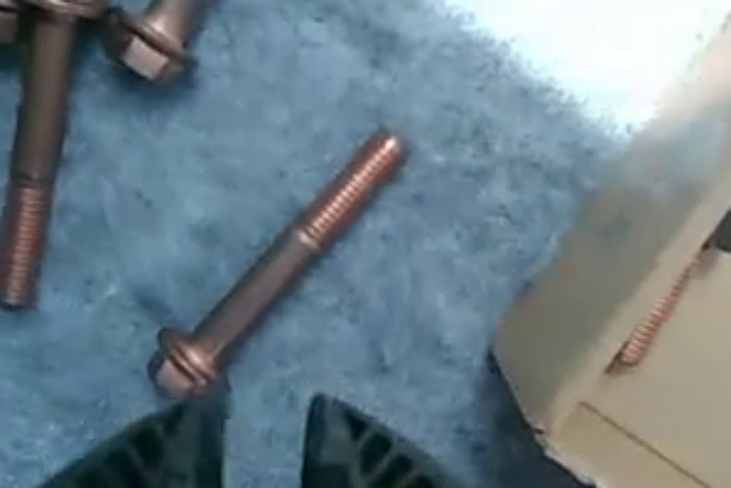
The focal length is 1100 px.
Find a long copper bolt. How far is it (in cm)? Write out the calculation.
Location: (190, 364)
Endpoints: (159, 387), (404, 142)
Size in the image = sqrt((404 - 159)^2 + (387 - 142)^2) = 346 px
Actual size: about 7.7 cm
Depth = focal length * actual size / size in the image = 1100 * 7.7 / 346 = 24.5 cm
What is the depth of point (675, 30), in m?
0.238
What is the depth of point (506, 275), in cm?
24.9
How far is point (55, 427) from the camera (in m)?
0.254
